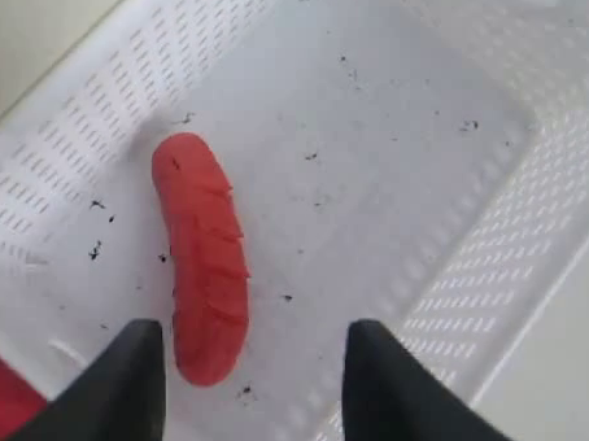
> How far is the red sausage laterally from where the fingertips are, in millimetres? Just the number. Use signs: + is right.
-18
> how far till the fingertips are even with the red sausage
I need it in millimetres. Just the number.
108
